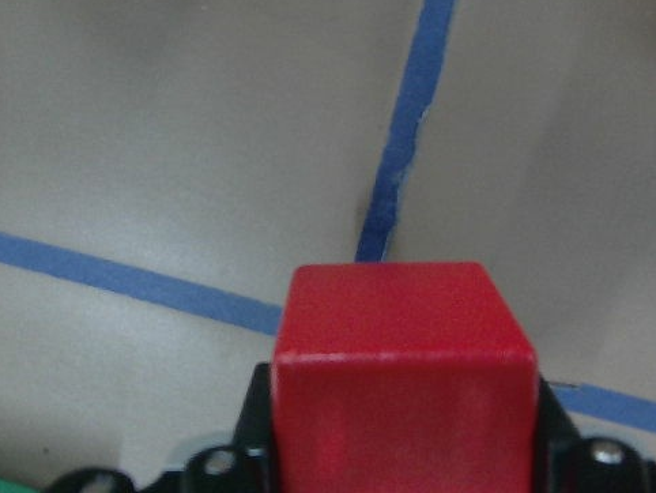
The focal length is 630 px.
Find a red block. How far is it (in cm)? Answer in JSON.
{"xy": [404, 384], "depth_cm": 11.6}
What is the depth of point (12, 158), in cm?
19.1
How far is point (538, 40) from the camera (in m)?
0.171
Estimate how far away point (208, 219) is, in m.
0.189
